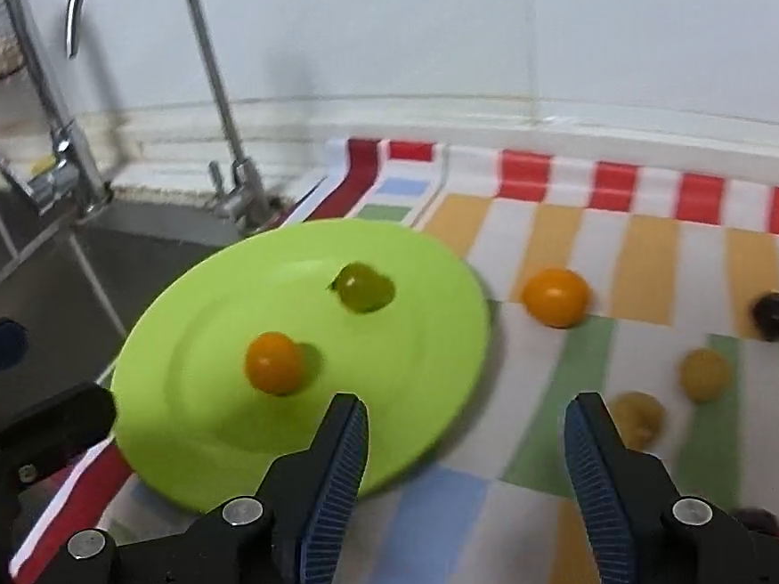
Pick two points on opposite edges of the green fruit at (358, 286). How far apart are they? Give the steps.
Physical span ~ 3.3 cm
Edge pixels: (338, 274), (386, 305)
Apparent span = sqrt((386 - 338)**2 + (305 - 274)**2) = 57 px
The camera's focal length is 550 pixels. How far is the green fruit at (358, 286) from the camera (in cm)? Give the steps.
Distance = focal length * physical span / apparent span = 550 * 3.3 / 57 = 31.8 cm
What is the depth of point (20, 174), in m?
0.65
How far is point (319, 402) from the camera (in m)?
0.27
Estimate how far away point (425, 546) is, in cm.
20.5
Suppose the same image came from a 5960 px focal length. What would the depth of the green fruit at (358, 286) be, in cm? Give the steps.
Distance = focal length * physical span / apparent span = 5960 * 3.3 / 57 = 345.1 cm
